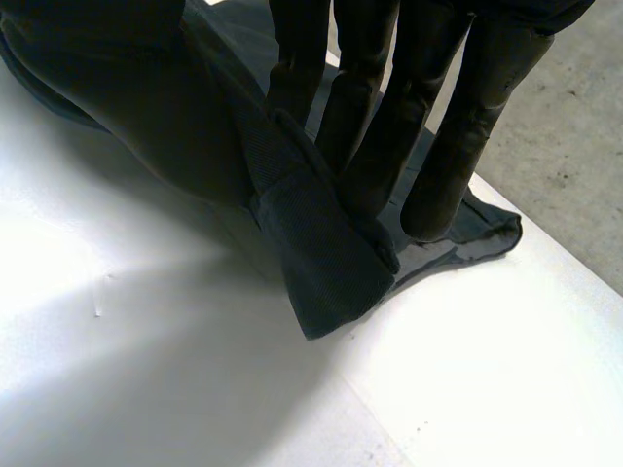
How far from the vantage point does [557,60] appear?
545mm

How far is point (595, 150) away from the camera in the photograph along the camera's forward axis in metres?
0.54

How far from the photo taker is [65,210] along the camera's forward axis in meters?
0.17

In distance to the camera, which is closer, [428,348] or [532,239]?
[428,348]

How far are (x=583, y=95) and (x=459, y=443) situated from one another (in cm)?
55.7

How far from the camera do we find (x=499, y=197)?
1.973ft

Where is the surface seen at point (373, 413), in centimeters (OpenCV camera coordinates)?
(2.8, 8.0, 16.7)

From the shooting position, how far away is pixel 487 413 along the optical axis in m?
0.20

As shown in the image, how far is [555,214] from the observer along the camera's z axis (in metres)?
0.58

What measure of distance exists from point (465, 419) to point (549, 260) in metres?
0.36

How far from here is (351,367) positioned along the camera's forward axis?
18.0cm

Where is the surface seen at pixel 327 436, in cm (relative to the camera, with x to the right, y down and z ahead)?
(0.8, 8.2, 15.1)

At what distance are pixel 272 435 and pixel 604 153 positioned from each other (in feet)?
1.99

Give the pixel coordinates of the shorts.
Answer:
(320,253)

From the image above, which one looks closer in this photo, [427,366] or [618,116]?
[427,366]

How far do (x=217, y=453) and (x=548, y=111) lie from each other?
633mm

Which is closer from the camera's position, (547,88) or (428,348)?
(428,348)

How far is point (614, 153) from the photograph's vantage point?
523 millimetres
